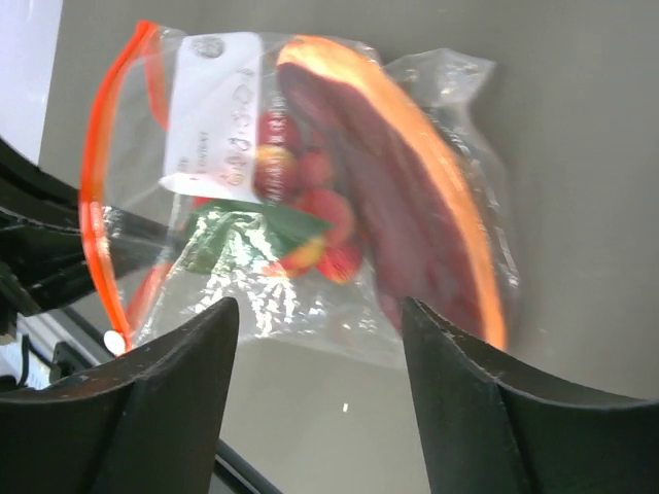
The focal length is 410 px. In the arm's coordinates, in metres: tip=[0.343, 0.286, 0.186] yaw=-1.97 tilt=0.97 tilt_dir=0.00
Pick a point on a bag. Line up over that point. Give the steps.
Bag: at (314, 201)
Going straight down, the gripper lands at: (420, 280)
Gap right in the image ≈ -0.051 m
Gap up in the image ≈ 0.049 m
Image right, in the arm's axes = (cos(yaw), sin(yaw)) = (cos(-1.97), sin(-1.97)) = (-0.389, -0.921)
Image up, in the arm's axes = (-sin(yaw), cos(yaw)) = (0.921, -0.389)
Move = gap right × image right + gap up × image up = -0.051 × (-0.389, -0.921) + 0.049 × (0.921, -0.389) = (0.065, 0.028) m
Target = tip + move = (0.343, 0.286) + (0.065, 0.028) = (0.408, 0.314) m
Distance to move = √(0.065² + 0.028²) = 0.071 m
Lined up before the move (within 0.02 m)? 0.071 ≥ 0.02, so no
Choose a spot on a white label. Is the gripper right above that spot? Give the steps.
White label: at (216, 92)
Going straight down, the gripper lands at: (420, 280)
Gap right in the image ≈ -0.101 m
Gap up in the image ≈ 0.114 m
Image right, in the arm's axes = (cos(yaw), sin(yaw)) = (cos(-1.97), sin(-1.97)) = (-0.389, -0.921)
Image up, in the arm's axes = (-sin(yaw), cos(yaw)) = (0.921, -0.389)
Move = gap right × image right + gap up × image up = -0.101 × (-0.389, -0.921) + 0.114 × (0.921, -0.389) = (0.144, 0.049) m
Target = tip + move = (0.343, 0.286) + (0.144, 0.049) = (0.487, 0.335) m
Distance to move = √(0.144² + 0.049²) = 0.152 m
Lined up (within 0.02 m)? 0.152 ≥ 0.02, so no
